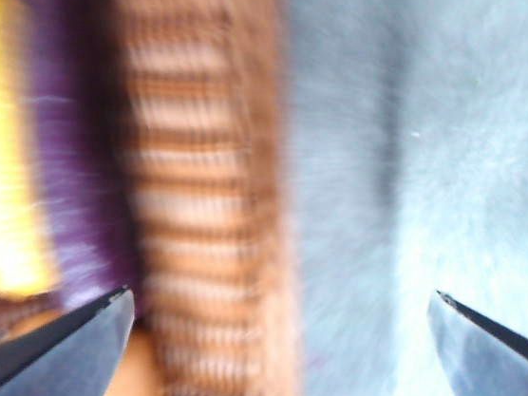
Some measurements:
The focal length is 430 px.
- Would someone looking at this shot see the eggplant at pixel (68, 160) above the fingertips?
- yes
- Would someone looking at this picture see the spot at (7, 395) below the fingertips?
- yes
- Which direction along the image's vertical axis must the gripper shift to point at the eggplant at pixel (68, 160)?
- up
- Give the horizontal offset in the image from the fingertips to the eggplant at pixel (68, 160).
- left: 3.1 inches
